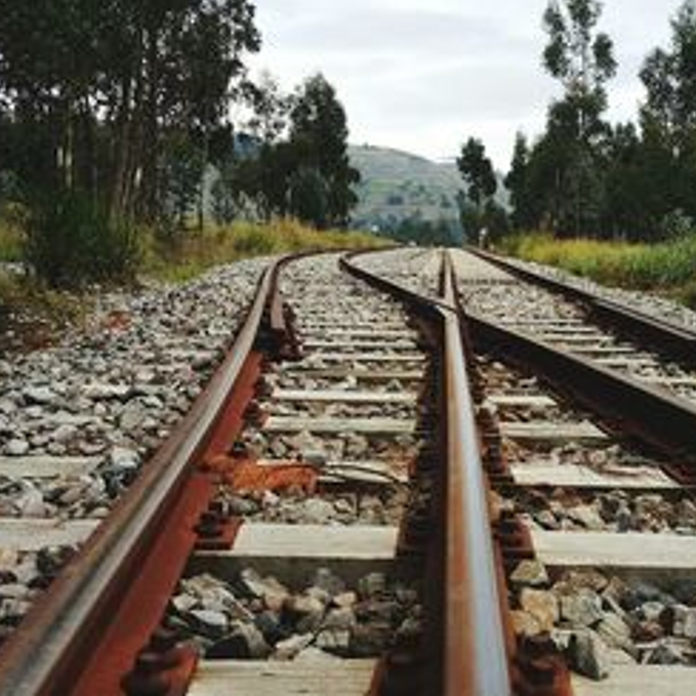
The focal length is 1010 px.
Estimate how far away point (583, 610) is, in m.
1.894
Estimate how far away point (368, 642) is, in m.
1.754
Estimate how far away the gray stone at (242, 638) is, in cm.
169.9
